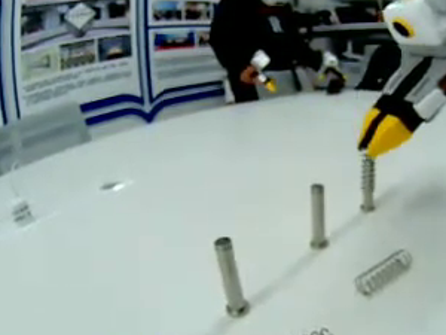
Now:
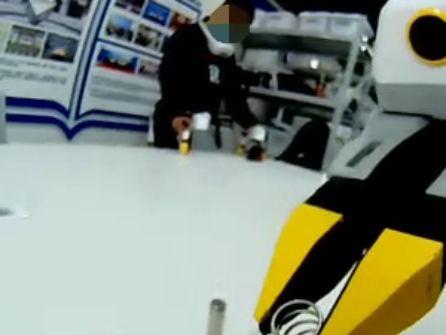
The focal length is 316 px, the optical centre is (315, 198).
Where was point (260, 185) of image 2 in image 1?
[344, 112]
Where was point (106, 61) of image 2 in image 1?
[164, 44]
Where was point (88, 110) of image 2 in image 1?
[161, 92]
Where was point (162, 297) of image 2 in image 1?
[271, 207]
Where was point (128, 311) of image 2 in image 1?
[243, 222]
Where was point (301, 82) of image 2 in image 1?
[361, 12]
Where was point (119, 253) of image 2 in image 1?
[227, 185]
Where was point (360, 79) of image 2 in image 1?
out of view
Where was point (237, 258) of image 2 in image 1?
[332, 169]
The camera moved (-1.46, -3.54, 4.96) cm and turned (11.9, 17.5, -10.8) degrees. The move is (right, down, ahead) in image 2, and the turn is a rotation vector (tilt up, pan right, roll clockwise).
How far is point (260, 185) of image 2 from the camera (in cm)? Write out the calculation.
Match in image 1: (344, 112)
Lens distortion: small
Corrected for the turn = (344, 112) rotated by (-11.9, -17.5, 10.8) degrees = (257, 177)
Disparity in y = 177 - 185 = -8 px, too small to triangulate
Estimated depth ≈ 99.6 cm
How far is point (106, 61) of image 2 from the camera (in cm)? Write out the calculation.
Match in image 1: (164, 44)
Lens distortion: too large to triangulate
Estimated depth ≈ 182.1 cm
